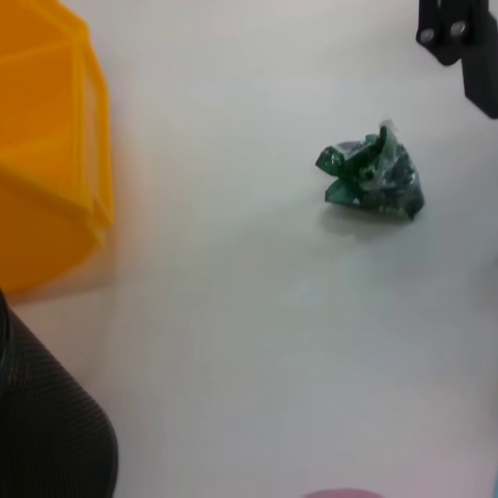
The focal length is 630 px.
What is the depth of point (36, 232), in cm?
28.4
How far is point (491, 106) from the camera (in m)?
0.21
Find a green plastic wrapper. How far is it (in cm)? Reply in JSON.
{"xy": [376, 173], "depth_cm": 28.1}
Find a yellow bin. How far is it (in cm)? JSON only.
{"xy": [11, 184], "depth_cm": 25.3}
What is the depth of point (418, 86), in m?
0.34
